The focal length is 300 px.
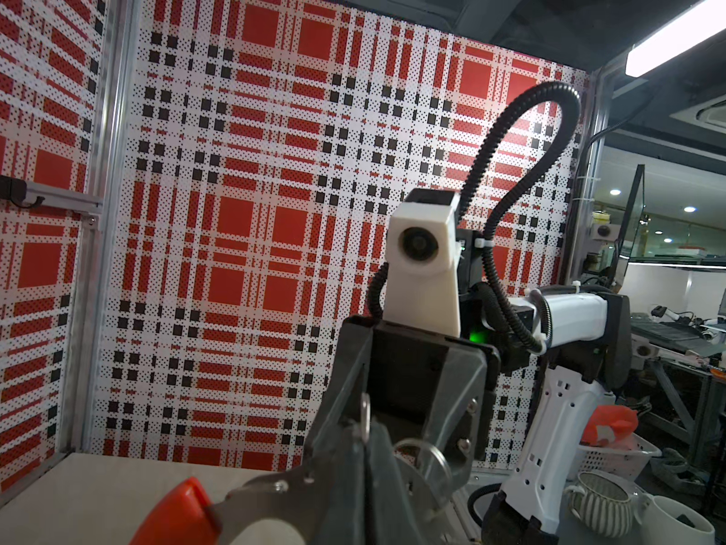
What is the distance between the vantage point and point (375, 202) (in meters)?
0.680

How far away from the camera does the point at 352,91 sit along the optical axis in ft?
2.156

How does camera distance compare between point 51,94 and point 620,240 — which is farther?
point 620,240

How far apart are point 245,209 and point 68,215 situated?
302 mm

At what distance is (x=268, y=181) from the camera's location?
2.141 feet

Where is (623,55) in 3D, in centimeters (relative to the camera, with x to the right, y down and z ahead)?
(56.5, -44.1, 65.6)

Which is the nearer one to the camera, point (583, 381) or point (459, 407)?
point (459, 407)

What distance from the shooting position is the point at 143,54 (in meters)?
0.609

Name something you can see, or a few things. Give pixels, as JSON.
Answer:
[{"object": "hoop", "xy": [443, 463]}]

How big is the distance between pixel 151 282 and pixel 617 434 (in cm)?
112.1

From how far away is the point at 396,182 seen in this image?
2.238 ft

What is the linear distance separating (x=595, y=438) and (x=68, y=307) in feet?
3.831

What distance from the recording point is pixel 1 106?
1.390 feet

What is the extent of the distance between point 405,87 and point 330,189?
0.874 ft

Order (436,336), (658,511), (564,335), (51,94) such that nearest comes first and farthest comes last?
1. (436,336)
2. (564,335)
3. (51,94)
4. (658,511)

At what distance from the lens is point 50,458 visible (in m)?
0.594

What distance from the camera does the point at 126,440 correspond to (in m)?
0.662

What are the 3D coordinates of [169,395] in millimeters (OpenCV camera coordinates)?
(-415, 247, 664)
